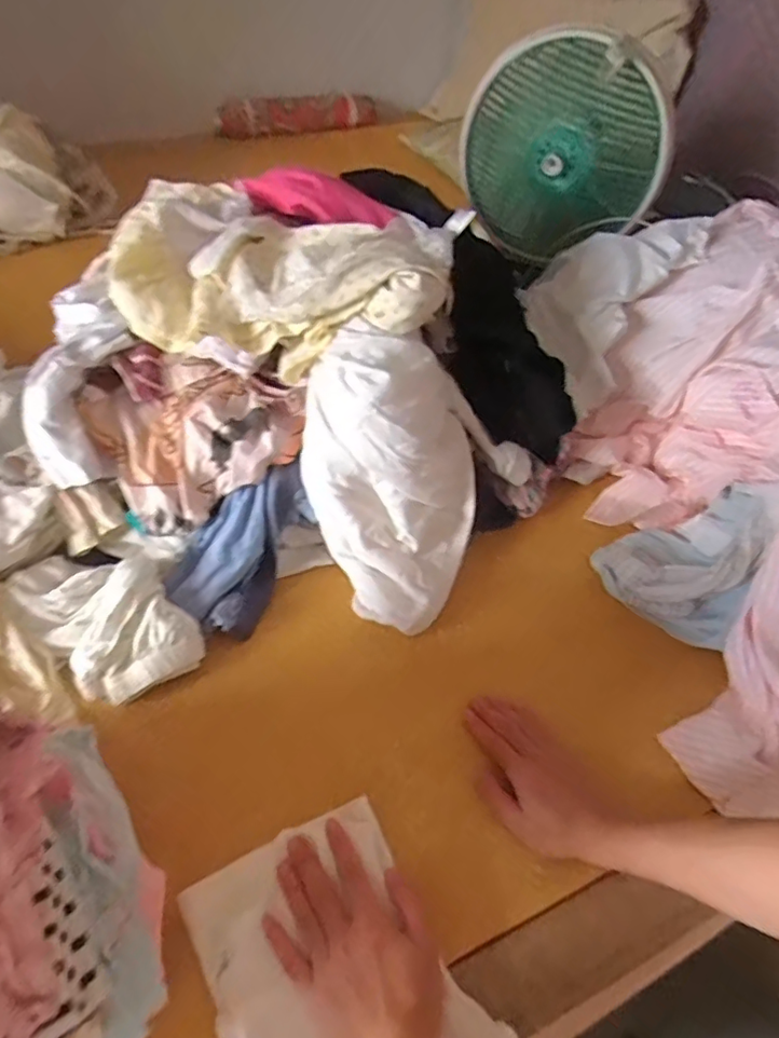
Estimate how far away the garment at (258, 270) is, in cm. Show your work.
Opposite edges: (110, 240), (446, 304)
Real size: about 35.7 cm
Size in the image = sqrt((446 - 110)^2 + (304 - 240)^2) = 342 px
Focal length: about 600 px
Distance from the camera = focal length * real size / size in the image = 600 * 35.7 / 342 = 62.6 cm
